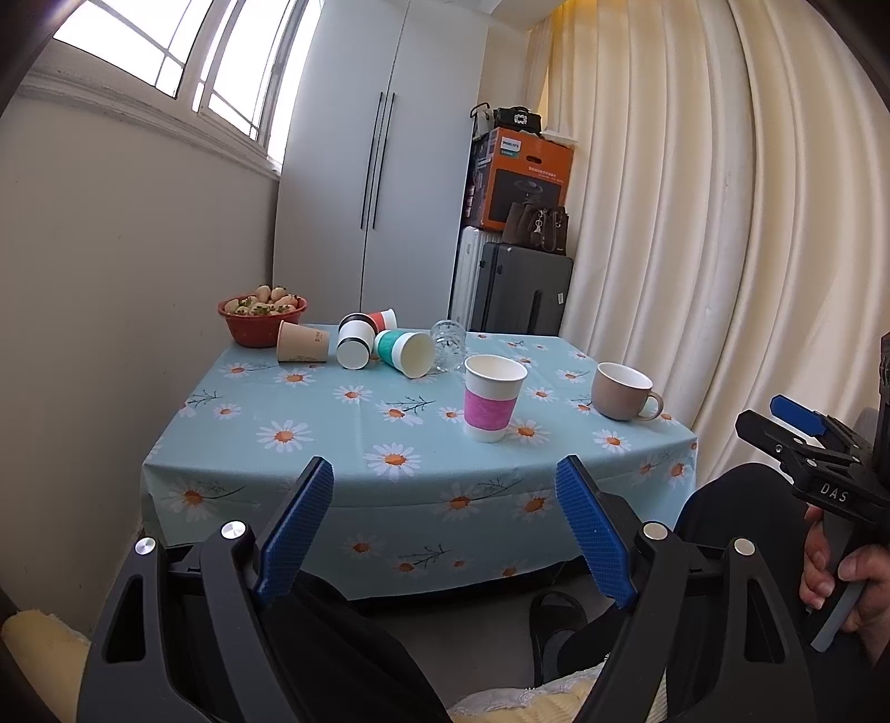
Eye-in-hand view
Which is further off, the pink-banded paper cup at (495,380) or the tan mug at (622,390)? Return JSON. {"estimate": "tan mug"}
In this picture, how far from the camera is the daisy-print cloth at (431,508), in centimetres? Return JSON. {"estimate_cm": 35.6}
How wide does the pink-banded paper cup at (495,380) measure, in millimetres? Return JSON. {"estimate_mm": 60}
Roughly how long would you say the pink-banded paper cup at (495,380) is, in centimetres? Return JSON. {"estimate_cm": 10.4}
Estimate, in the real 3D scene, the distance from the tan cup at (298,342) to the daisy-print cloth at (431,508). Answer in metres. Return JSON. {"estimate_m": 0.336}
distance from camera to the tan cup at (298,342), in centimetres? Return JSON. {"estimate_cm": 51.6}
